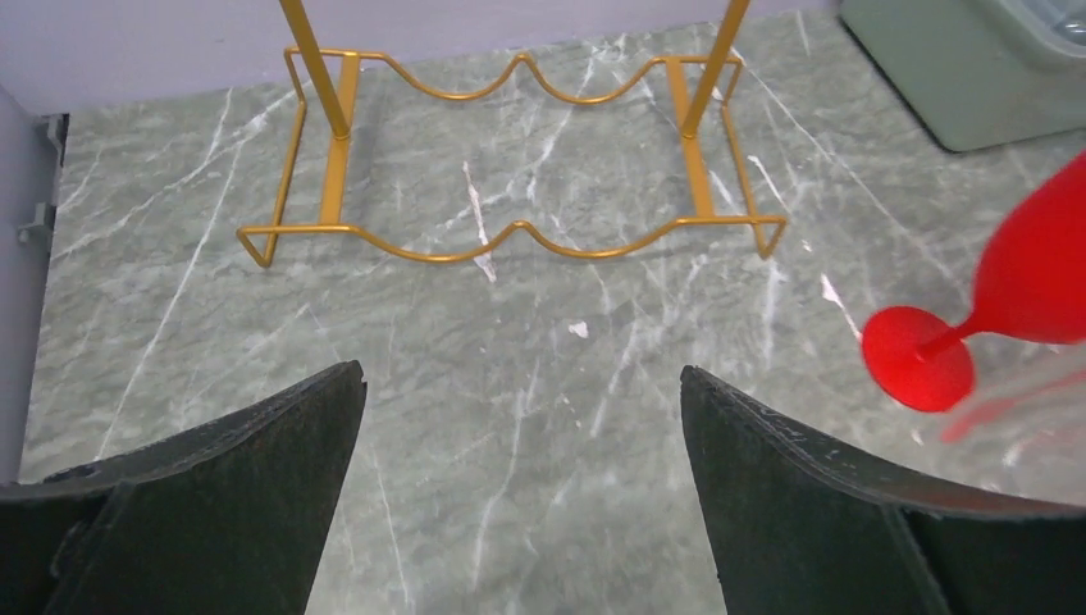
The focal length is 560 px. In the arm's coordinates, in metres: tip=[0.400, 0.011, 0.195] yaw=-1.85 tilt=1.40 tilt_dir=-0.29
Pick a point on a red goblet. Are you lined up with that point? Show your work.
Red goblet: at (1031, 269)
Going straight down, the gripper lands at: (516, 501)
Error right in the picture ≈ 0.229 m
Error up in the picture ≈ 0.081 m
Picture right, in the arm's axes = (cos(yaw), sin(yaw)) = (cos(-1.85), sin(-1.85)) = (-0.276, -0.961)
Picture up, in the arm's axes = (-sin(yaw), cos(yaw)) = (0.961, -0.276)
Move = error right × picture right + error up × picture up = 0.229 × (-0.276, -0.961) + 0.081 × (0.961, -0.276) = (0.015, -0.242) m
Goal = tip + move = (0.400, 0.011) + (0.015, -0.242) = (0.415, -0.231) m
Distance to move = √(0.015² + (-0.242)²) = 0.242 m
Lined up (within 0.02 m)? 0.242 ≥ 0.02, so no
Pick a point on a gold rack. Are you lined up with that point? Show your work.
Gold rack: at (333, 105)
Going straight down, the gripper lands at: (516, 501)
Error right in the picture ≈ -0.119 m
Error up in the picture ≈ 0.215 m
Picture right, in the arm's axes = (cos(yaw), sin(yaw)) = (cos(-1.85), sin(-1.85)) = (-0.276, -0.961)
Picture up, in the arm's axes = (-sin(yaw), cos(yaw)) = (0.961, -0.276)
Move = error right × picture right + error up × picture up = -0.119 × (-0.276, -0.961) + 0.215 × (0.961, -0.276) = (0.239, 0.055) m
Goal = tip + move = (0.400, 0.011) + (0.239, 0.055) = (0.639, 0.066) m
Distance to move = √(0.239² + 0.055²) = 0.245 m
Lined up (within 0.02 m)? 0.245 ≥ 0.02, so no
